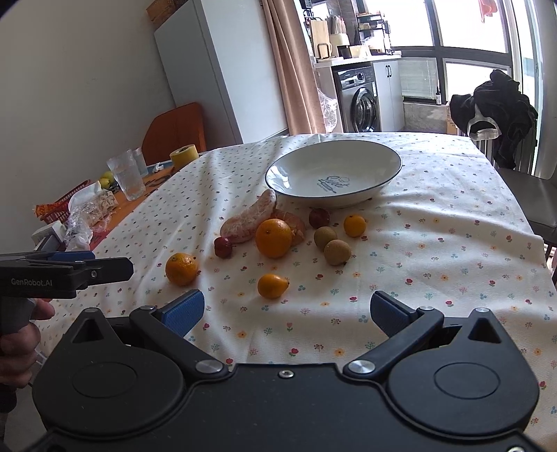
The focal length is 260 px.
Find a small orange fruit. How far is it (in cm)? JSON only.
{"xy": [272, 286], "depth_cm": 24.3}
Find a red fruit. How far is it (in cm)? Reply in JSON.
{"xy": [224, 247], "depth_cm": 31.2}
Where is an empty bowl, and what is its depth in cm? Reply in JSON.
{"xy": [334, 174], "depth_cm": 42.4}
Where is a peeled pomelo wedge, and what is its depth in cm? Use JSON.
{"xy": [249, 219], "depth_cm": 32.8}
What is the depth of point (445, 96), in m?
2.13
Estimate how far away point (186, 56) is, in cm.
104.5
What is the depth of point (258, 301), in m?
0.25
